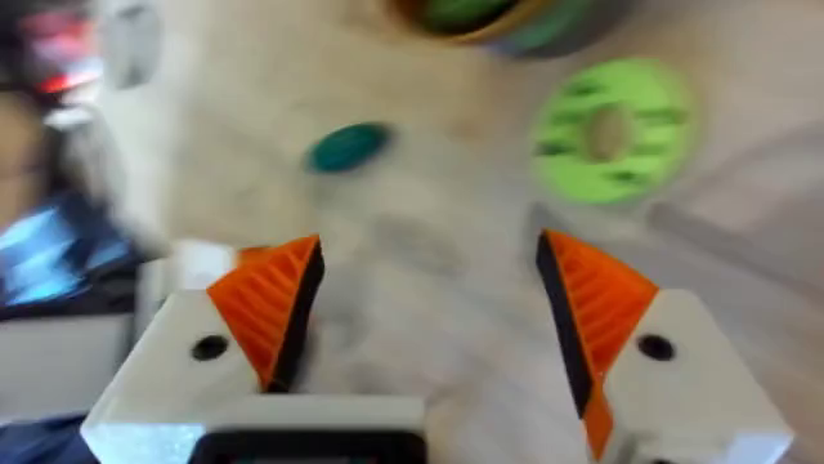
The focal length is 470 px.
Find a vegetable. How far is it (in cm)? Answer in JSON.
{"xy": [348, 146], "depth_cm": 41.5}
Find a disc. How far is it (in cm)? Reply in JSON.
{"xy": [612, 123], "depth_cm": 30.1}
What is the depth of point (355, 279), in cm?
46.1
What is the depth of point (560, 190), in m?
0.338
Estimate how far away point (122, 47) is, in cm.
70.1
